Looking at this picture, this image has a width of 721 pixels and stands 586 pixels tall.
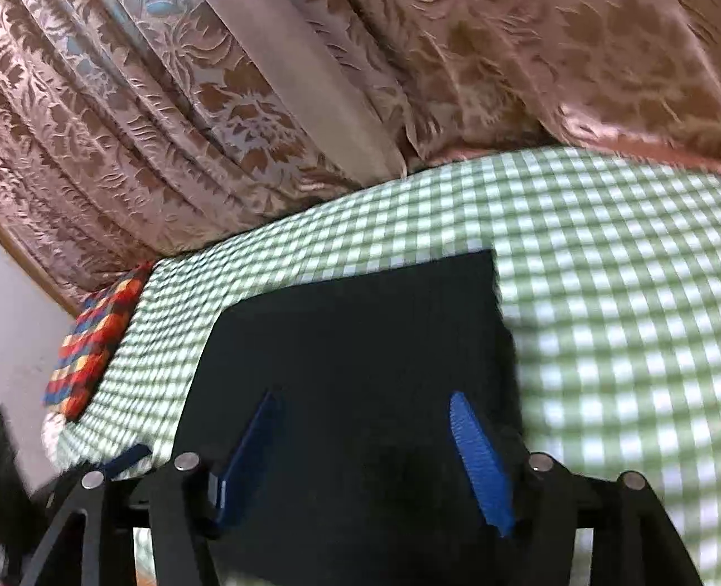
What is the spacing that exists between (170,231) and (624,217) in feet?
2.43

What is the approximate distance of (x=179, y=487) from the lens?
0.06 m

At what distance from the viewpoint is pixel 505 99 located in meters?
0.34

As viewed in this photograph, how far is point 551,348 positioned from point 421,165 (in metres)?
0.33

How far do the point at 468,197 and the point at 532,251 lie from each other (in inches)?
4.46

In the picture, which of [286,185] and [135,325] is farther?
[135,325]

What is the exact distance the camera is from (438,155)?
1.471 ft

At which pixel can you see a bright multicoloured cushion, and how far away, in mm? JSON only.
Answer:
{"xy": [94, 344], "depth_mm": 568}

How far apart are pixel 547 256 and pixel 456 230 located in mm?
103

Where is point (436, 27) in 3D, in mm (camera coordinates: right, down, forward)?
(77, -275, 269)

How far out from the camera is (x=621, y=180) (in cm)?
28.1

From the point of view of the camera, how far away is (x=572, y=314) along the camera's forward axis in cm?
23.1

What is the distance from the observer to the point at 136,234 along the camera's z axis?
0.63 meters

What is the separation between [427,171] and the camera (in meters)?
0.45

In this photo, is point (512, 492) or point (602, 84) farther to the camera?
point (602, 84)

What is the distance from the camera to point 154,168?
49.8 cm

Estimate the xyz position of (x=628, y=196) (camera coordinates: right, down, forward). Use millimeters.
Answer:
(277, -105, 265)

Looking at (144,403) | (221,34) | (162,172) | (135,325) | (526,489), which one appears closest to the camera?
(526,489)
